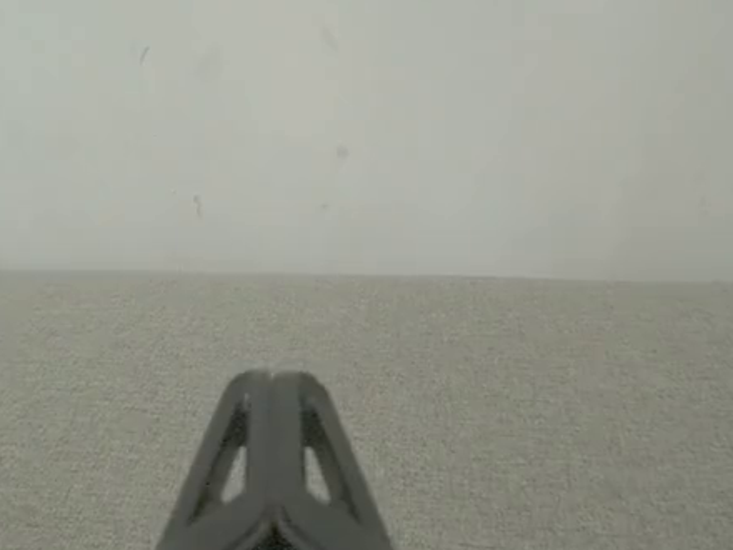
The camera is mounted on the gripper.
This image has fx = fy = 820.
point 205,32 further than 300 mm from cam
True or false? True
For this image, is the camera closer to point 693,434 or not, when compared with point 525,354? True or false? True
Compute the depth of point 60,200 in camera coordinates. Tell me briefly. Relative to the camera, point 60,200 sits at a depth of 694 mm.
